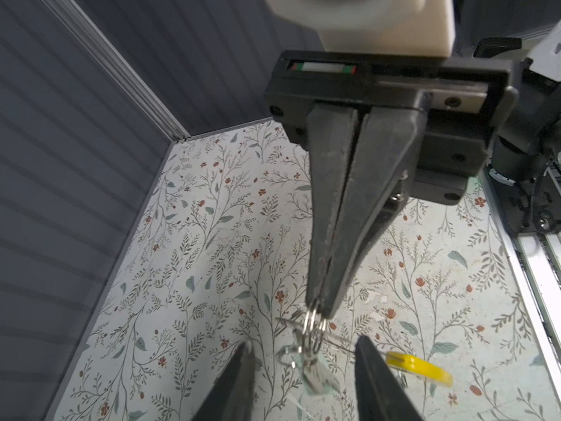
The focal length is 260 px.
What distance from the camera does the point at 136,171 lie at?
0.714m

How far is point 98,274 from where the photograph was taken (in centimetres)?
61.1

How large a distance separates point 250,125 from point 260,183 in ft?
0.660

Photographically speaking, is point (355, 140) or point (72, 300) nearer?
point (355, 140)

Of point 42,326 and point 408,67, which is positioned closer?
point 408,67

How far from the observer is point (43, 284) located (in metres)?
0.522

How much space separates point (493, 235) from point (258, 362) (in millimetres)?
366

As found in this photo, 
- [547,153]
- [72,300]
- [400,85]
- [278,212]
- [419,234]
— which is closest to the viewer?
[400,85]

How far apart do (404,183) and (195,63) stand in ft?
2.202

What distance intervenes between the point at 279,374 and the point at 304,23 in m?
0.389

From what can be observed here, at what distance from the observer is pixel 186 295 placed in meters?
0.492

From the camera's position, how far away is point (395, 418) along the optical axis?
60mm

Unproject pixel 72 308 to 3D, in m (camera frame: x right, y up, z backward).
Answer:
(-0.408, -0.179, -0.560)

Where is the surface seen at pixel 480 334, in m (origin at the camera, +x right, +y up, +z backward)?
(0.235, -0.136, -0.289)

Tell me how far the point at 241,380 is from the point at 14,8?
0.754m

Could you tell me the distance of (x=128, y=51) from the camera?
64.7 cm

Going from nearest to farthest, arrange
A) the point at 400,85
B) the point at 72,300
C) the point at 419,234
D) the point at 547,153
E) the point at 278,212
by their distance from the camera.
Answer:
the point at 400,85 < the point at 547,153 < the point at 419,234 < the point at 278,212 < the point at 72,300

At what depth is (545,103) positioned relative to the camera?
9.48 inches

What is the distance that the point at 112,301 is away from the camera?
56.0cm

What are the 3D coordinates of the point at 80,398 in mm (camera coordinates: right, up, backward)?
(-329, -291, -474)

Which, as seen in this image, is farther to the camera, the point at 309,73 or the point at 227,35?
the point at 227,35

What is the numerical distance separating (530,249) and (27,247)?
790 millimetres

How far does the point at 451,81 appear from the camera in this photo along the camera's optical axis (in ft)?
0.310
